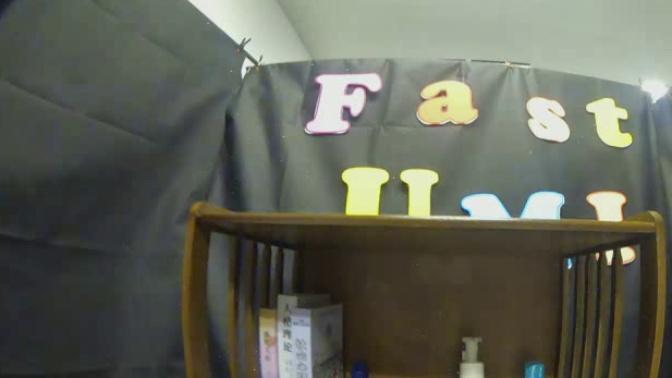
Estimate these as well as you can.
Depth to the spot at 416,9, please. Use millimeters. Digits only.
2576
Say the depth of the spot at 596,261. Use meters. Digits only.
0.417
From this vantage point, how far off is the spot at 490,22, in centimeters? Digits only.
240.3
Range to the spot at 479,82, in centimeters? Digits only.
141.2
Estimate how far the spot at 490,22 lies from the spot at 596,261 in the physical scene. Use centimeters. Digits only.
272.4
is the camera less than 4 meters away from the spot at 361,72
yes
